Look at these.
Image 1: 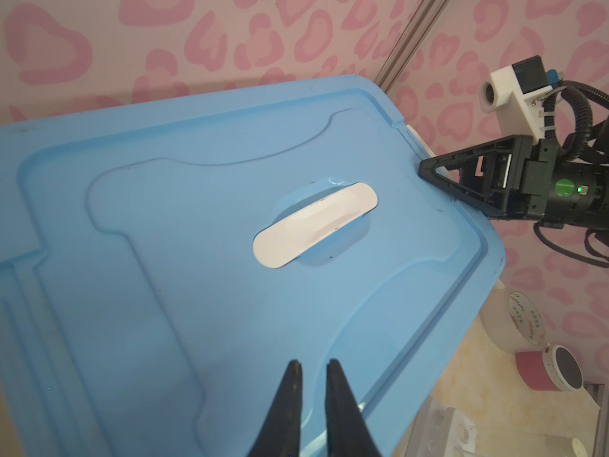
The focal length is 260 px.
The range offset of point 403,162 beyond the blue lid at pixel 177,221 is 10 centimetres.
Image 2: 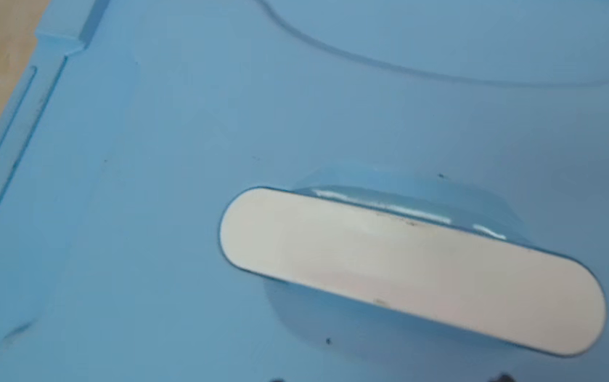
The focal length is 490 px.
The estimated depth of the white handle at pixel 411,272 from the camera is 14 centimetres.
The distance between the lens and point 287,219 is 16 centimetres.
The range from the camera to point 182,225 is 17 centimetres.
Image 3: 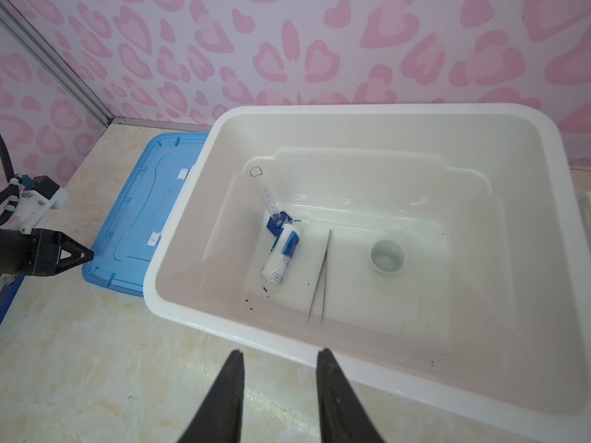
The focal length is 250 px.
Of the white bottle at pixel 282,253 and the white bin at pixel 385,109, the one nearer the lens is the white bin.
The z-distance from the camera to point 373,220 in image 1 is 20 centimetres.
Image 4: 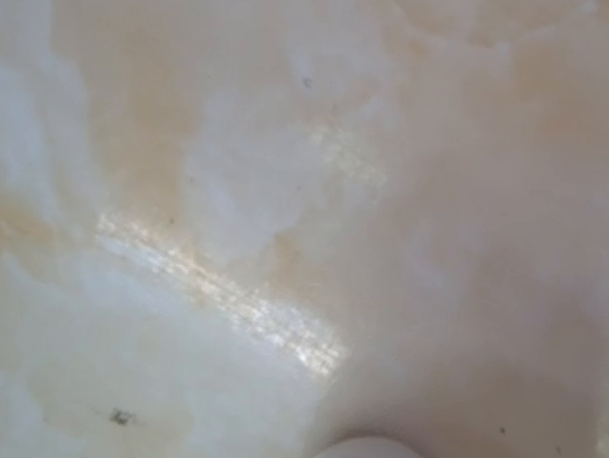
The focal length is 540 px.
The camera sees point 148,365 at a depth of 12 centimetres.
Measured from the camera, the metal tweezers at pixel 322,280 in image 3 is 36 centimetres away.
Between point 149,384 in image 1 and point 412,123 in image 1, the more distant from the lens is point 412,123 in image 1.
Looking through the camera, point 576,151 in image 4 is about 9 centimetres away.
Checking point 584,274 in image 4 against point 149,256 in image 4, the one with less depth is point 584,274 in image 4.
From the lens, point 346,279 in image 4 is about 11 centimetres away.
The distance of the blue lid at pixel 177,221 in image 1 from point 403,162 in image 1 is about 21 centimetres.
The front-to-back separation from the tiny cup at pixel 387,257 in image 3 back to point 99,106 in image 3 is 29 centimetres.
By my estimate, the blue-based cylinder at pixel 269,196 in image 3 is 41 centimetres from the camera.
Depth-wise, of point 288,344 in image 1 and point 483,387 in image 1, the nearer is point 288,344 in image 1.
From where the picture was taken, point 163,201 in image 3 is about 48 centimetres away.
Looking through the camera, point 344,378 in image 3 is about 8 centimetres away.
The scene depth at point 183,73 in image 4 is 11 centimetres.
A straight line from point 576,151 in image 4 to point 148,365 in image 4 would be 9 centimetres long.
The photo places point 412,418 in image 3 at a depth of 29 centimetres.
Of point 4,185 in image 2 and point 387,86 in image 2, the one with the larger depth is point 4,185 in image 2.
